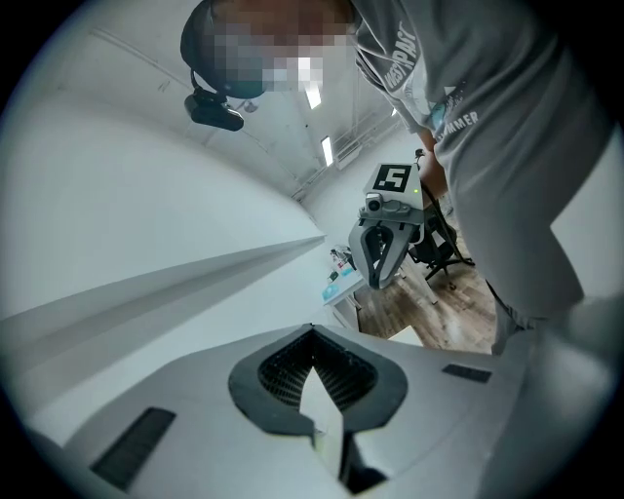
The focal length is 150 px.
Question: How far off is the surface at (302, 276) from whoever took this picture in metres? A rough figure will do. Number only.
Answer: 1.5

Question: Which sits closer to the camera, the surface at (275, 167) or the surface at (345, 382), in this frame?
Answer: surface at (345, 382)

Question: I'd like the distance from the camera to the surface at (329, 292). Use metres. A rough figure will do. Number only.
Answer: 1.5

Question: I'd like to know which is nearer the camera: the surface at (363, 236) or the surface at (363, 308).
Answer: surface at (363, 236)

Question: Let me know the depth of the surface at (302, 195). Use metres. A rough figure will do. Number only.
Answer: 4.5

